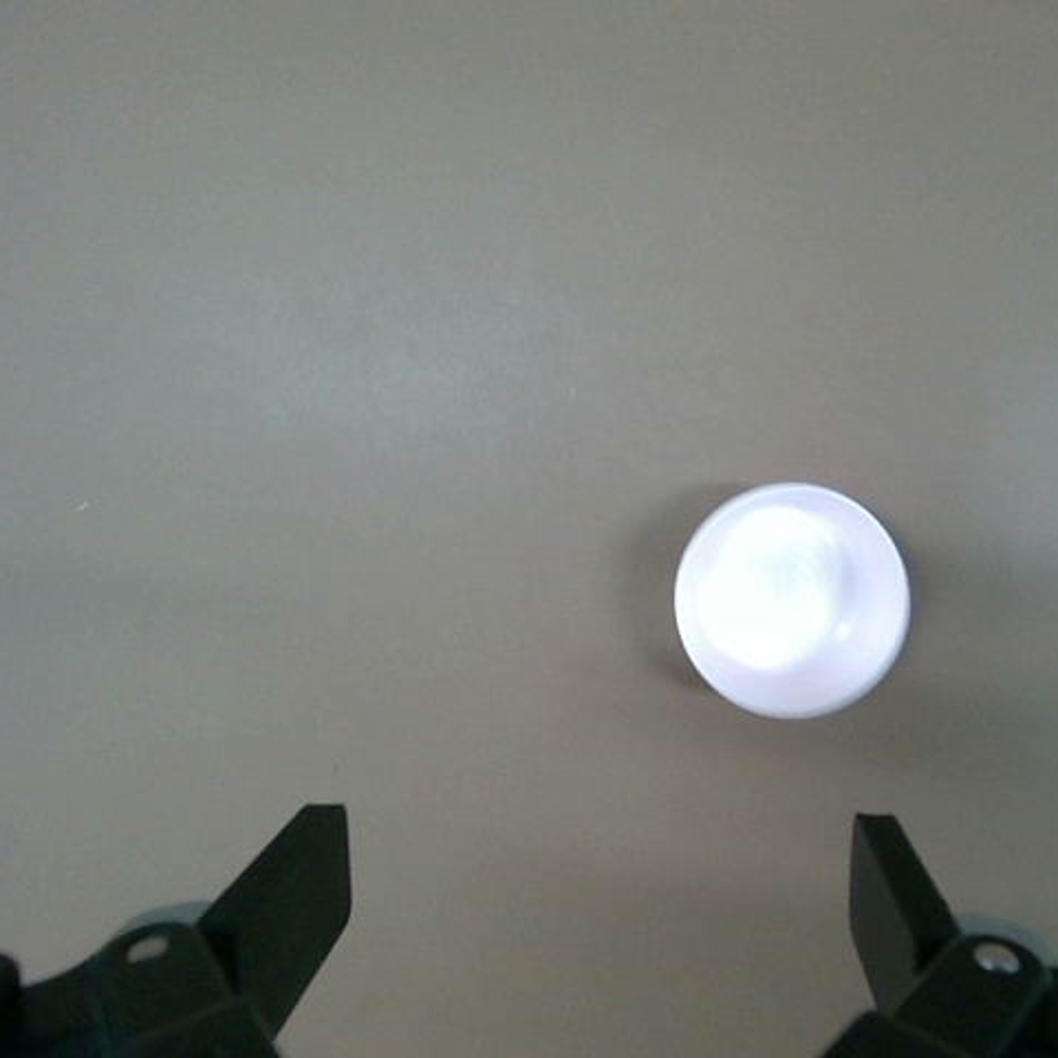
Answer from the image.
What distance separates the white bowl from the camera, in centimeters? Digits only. 47.1
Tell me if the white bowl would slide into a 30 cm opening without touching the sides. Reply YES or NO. YES.
